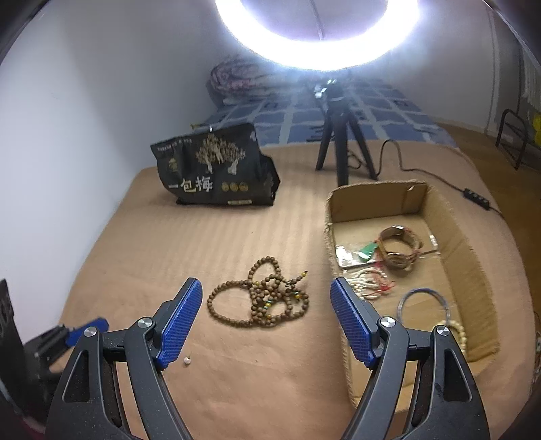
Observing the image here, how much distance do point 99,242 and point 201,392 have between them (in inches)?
18.69

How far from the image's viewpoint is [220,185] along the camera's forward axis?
1.189 feet

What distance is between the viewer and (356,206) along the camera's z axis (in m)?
0.28

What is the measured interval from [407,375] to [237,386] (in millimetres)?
190

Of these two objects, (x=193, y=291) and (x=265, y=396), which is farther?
(x=265, y=396)

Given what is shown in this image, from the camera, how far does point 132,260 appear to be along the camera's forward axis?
0.35m

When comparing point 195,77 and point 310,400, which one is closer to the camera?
point 310,400

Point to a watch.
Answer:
(399, 249)

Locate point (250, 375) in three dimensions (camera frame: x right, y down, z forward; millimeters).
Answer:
(-18, 170, 190)

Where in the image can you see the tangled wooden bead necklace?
[262,298]

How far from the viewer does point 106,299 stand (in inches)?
11.91

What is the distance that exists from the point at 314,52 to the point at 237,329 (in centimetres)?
36.5

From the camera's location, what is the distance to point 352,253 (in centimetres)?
25.6

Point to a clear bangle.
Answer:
[424,305]

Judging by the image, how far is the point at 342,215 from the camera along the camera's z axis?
0.947ft

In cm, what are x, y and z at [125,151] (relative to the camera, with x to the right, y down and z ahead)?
(-45.4, -23.9, 53.3)

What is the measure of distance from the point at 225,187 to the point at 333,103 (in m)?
0.23

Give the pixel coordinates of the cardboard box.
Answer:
(473, 264)

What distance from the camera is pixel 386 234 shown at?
0.25 metres

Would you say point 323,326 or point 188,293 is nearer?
point 188,293

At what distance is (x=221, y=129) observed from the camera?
0.948 feet
